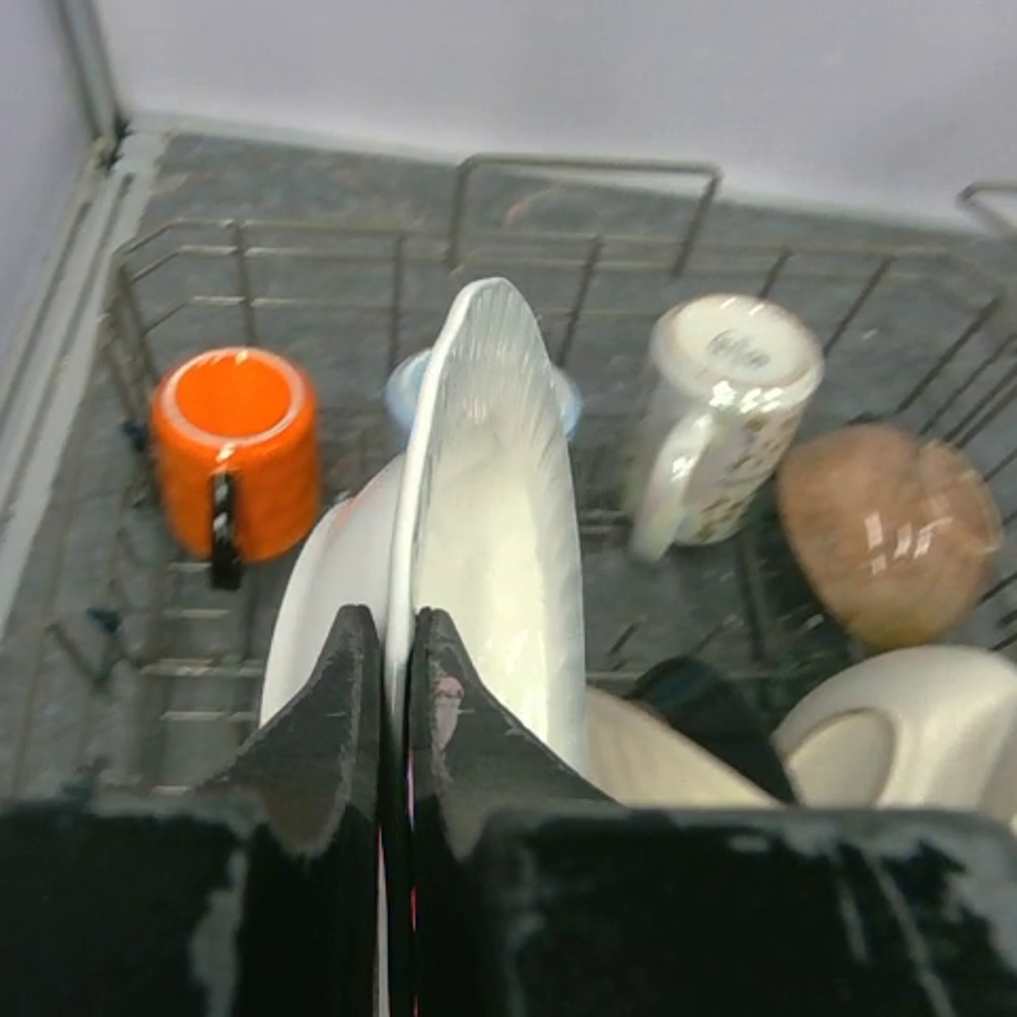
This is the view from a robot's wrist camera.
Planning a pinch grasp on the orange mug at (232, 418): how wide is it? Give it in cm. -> 8.4
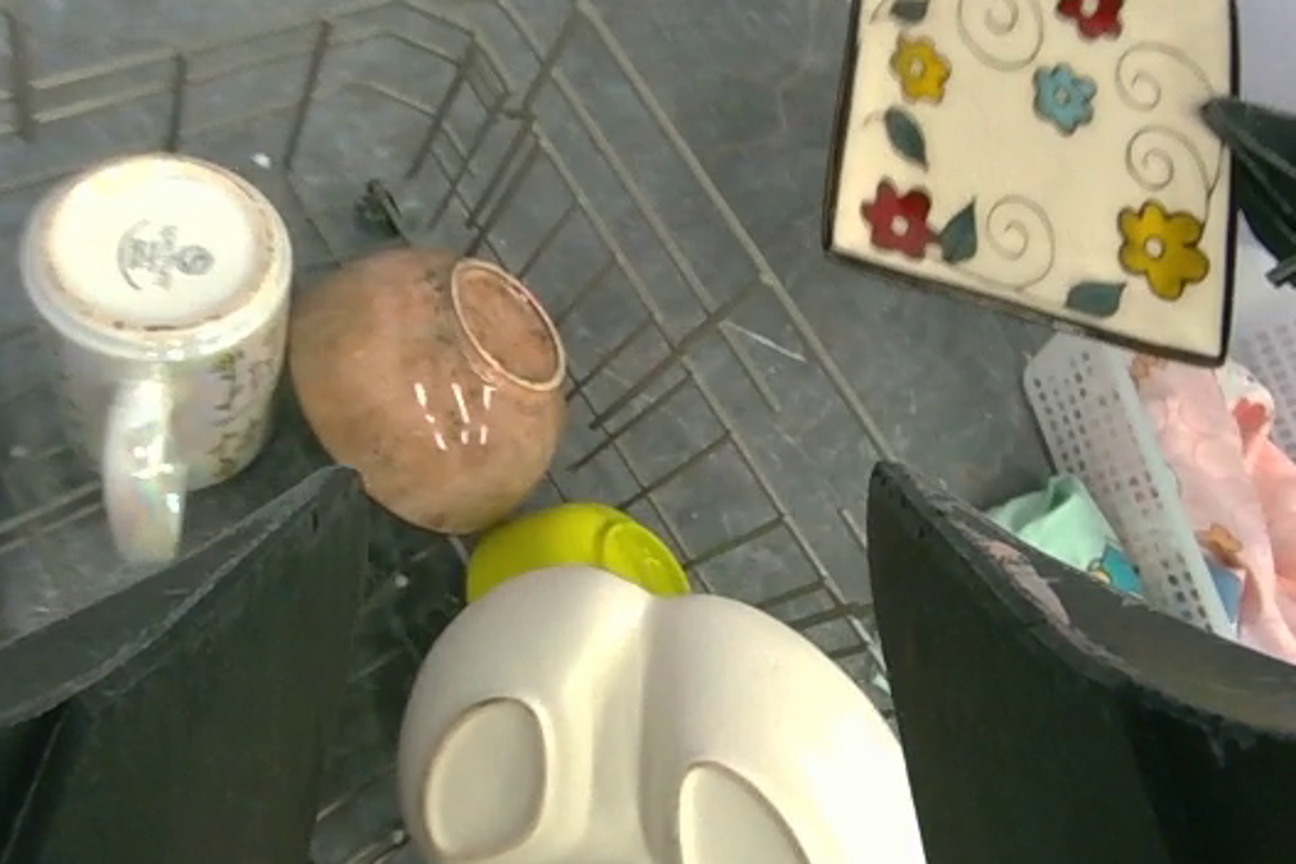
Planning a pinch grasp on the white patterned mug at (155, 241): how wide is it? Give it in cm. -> 8.0
